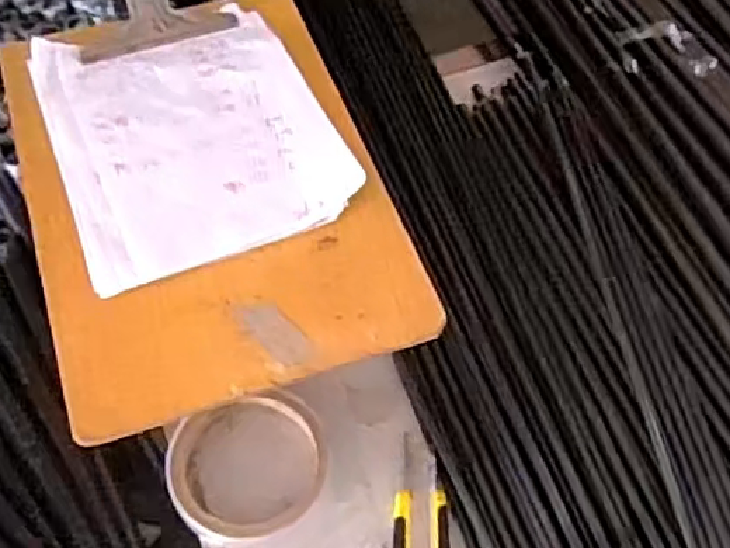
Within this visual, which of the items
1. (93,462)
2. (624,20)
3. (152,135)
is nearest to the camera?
(152,135)

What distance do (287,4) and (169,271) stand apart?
0.711 feet

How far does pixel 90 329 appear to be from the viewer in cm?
44.5

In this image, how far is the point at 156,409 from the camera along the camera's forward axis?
427 millimetres

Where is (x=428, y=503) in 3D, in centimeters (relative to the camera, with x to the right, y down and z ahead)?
(3.7, 13.3, 50.4)

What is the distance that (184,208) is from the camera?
485mm

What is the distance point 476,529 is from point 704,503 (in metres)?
0.127

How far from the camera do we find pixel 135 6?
562mm

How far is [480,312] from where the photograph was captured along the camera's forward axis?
1.813 ft

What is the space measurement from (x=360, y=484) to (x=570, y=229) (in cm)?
22.1

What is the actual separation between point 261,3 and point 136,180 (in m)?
0.166

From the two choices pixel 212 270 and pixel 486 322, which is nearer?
pixel 212 270

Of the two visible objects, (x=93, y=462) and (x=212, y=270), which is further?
(x=93, y=462)

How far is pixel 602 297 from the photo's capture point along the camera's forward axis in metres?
0.559

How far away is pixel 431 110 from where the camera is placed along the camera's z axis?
65.4cm

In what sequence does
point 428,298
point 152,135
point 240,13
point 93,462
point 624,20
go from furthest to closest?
point 93,462 > point 624,20 > point 240,13 > point 152,135 > point 428,298

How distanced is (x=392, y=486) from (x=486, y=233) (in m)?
0.182

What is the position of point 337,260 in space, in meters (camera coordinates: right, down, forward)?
(-0.015, -0.007, 0.473)

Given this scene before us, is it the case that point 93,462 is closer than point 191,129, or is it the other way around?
point 191,129

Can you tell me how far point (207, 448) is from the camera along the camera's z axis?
0.528m

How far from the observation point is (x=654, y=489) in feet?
1.588

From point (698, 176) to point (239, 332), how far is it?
1.115 feet

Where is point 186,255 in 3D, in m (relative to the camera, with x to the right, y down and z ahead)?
(-0.096, -0.010, 0.469)
